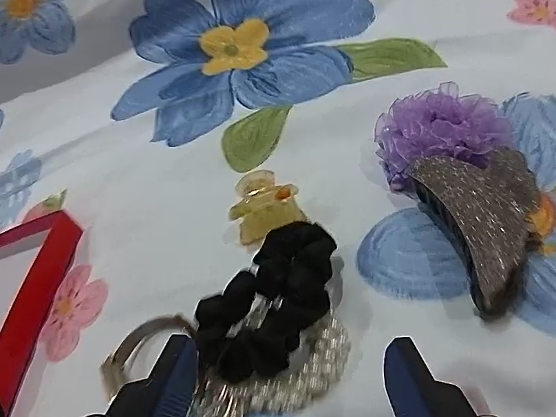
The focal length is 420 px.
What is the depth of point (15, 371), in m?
0.246
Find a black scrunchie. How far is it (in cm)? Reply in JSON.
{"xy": [292, 261], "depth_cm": 20.4}
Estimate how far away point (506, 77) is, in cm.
26.2
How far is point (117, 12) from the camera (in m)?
0.421
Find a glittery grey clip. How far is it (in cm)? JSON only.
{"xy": [483, 208], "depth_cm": 17.6}
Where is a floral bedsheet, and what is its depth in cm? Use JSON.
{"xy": [215, 0], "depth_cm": 41.8}
